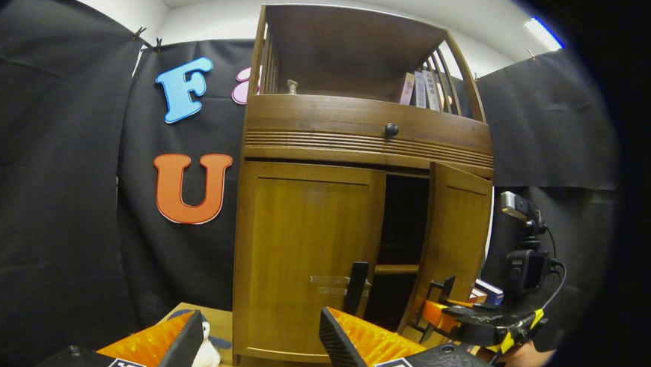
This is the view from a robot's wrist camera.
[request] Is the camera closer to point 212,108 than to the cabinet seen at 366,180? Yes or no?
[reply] No
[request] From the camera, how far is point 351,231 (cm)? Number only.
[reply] 42.9
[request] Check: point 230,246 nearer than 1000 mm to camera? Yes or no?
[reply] Yes
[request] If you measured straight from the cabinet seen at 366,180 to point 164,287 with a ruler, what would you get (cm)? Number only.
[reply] 90.9
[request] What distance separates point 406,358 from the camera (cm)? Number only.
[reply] 6.9
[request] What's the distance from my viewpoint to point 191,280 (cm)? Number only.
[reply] 74.2
